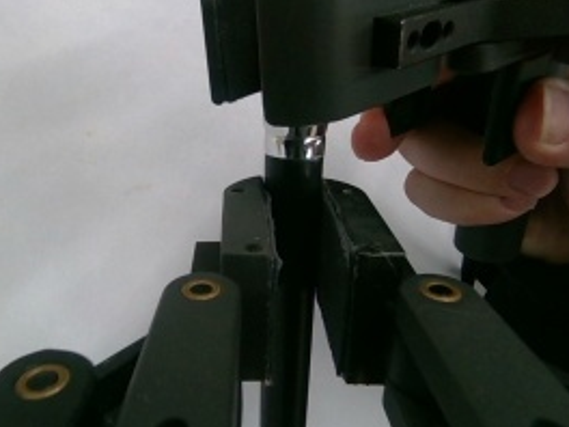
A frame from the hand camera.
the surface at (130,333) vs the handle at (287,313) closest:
handle at (287,313)
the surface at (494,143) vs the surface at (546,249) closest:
surface at (494,143)
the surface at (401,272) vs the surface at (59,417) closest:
surface at (59,417)
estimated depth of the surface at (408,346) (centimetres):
6.9
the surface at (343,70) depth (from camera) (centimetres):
7.8
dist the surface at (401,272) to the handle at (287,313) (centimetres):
2.9
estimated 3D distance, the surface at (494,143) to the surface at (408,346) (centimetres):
9.6
